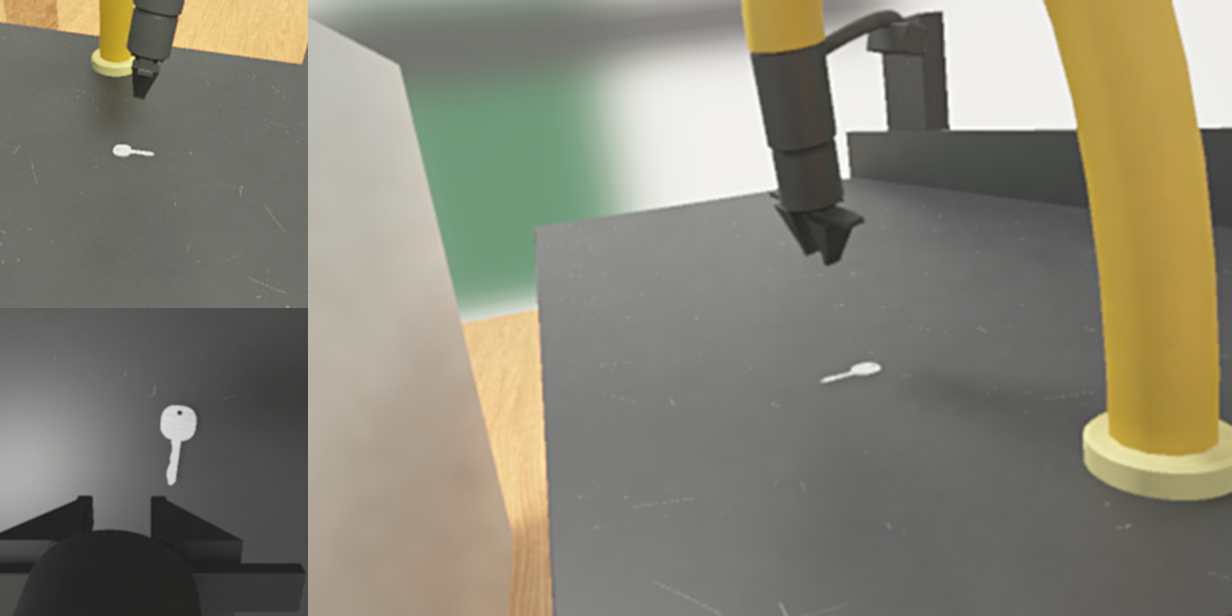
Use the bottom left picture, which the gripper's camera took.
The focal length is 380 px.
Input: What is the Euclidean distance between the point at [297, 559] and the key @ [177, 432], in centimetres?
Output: Close to 12.9cm.
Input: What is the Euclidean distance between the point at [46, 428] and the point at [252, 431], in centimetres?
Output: Close to 15.1cm.
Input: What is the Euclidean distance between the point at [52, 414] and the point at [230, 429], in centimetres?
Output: Close to 13.1cm.
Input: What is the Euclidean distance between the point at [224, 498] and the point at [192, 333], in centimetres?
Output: Close to 11.9cm.
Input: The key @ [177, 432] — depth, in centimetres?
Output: About 27.1cm.
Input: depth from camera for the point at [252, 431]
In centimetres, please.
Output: Maybe 26.7cm.
